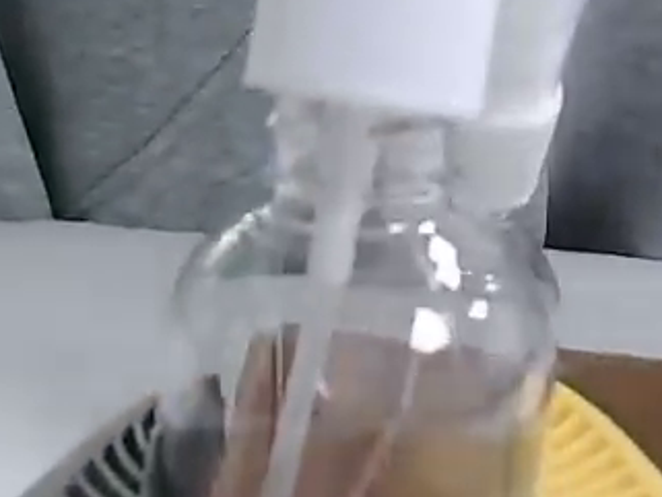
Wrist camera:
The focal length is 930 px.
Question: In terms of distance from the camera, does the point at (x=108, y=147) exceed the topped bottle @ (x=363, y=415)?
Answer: yes

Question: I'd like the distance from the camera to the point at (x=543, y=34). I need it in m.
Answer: 0.125 m

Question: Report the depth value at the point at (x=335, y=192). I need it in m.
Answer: 0.087 m

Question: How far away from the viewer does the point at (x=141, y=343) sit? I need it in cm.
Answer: 28.2 cm

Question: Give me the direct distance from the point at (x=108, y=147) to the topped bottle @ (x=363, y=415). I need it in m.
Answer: 0.248 m

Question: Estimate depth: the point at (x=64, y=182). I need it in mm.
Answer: 332 mm

